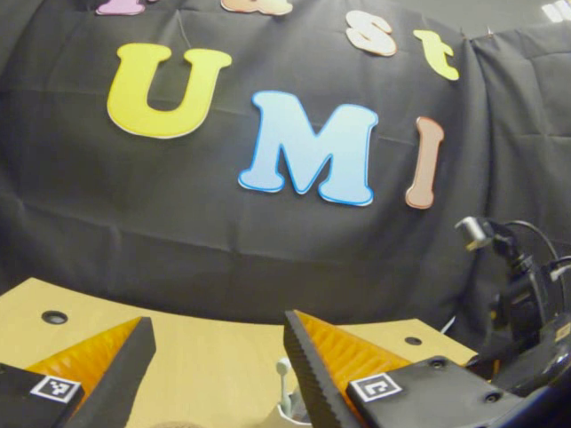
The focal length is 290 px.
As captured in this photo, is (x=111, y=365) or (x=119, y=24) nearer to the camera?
(x=111, y=365)

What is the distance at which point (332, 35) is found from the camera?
85.1cm

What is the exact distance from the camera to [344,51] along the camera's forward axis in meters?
0.858

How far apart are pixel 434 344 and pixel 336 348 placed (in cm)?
84.0

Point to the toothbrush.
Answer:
(283, 386)

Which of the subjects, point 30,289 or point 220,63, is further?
point 220,63

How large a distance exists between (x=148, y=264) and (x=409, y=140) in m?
0.928

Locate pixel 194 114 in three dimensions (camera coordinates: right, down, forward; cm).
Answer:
(-25.0, -32.3, 73.1)

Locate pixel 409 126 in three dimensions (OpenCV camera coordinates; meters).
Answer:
(0.450, -0.326, 0.889)

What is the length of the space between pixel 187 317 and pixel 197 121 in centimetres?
61.2

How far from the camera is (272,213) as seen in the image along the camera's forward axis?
2.566ft

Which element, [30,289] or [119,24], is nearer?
[30,289]

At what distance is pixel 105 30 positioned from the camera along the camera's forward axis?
2.042 ft

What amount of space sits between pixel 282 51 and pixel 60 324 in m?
1.075

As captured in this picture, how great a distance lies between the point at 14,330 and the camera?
306 millimetres

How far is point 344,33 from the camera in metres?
0.863

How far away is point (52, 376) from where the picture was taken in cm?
5.9

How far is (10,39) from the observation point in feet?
1.515
